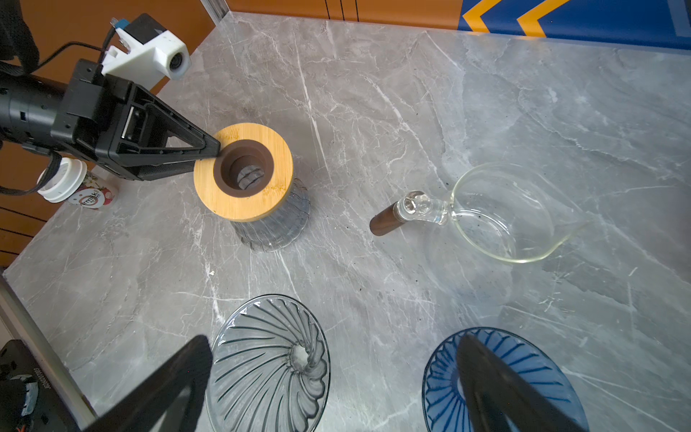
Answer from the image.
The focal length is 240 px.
Input: Suppose the robot picks up the round wooden collar at <253, 141>, then the wood handle at <385, 222>. Which way does its hand move between the picks, left or right? Answer in JSON.
Output: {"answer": "right"}
Input: Mirror the photo across its vertical centre line. From the wood handle at <385, 222>, which way is the round wooden collar at <253, 141> now, left or right? Answer in JSON.
Output: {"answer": "right"}
